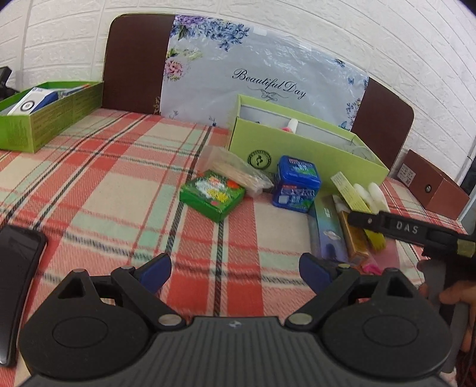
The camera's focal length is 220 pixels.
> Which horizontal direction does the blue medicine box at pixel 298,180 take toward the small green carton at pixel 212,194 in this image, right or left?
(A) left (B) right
(A) left
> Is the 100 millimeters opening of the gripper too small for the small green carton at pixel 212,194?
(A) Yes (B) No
(B) No
